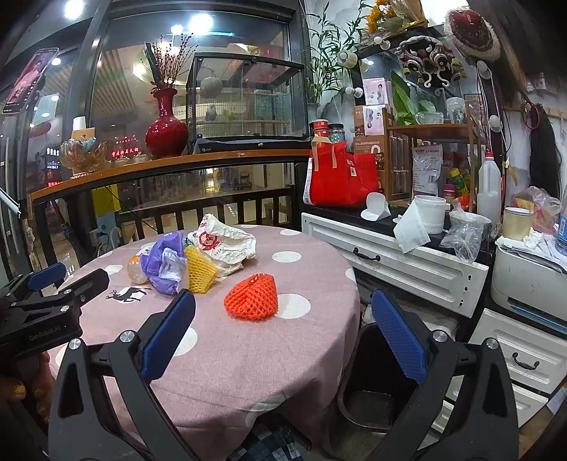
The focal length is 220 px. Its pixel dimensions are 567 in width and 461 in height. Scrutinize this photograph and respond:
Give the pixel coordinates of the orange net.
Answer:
(252, 296)

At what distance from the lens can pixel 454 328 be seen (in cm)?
44.1

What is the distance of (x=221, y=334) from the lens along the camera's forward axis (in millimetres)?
267

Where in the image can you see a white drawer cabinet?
(408,270)

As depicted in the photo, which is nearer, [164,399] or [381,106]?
[164,399]

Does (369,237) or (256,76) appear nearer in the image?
(369,237)

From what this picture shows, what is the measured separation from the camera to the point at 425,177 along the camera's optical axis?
2.097 feet

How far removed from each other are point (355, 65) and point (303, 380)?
131.4 cm

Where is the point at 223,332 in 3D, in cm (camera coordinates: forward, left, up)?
(27.1, 8.4, -14.2)

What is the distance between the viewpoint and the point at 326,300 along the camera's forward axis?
339 millimetres

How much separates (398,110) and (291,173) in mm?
1098

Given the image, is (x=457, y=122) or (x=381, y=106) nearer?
(x=457, y=122)

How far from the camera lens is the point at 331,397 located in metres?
0.27

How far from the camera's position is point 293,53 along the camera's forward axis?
1234 mm

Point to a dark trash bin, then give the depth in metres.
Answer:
(369,376), 0.513 metres

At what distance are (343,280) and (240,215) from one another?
1.17 m

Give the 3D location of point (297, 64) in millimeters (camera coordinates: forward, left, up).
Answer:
(931, -68, 899)

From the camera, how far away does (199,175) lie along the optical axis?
4.476ft

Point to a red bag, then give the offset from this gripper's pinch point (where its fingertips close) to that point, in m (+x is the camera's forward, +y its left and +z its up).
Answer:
(340, 181), offset (0.655, -0.209, 0.218)

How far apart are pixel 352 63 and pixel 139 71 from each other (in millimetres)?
1728

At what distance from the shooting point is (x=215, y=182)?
141.6 centimetres
